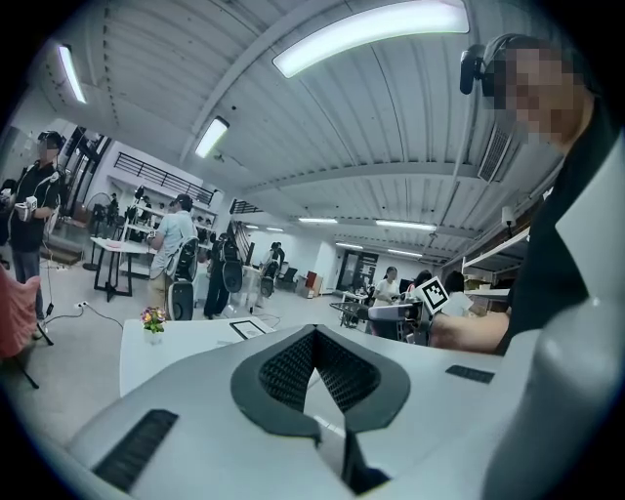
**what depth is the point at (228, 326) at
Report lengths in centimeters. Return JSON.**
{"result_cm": 73.4}

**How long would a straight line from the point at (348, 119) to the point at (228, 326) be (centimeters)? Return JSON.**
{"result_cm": 221.0}

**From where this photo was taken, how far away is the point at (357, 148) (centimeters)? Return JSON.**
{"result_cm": 173.1}

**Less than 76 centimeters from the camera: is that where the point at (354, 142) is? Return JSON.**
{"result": false}

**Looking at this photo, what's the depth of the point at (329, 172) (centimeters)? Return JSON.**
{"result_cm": 234.6}

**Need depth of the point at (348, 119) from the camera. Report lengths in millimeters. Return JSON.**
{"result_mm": 1320}

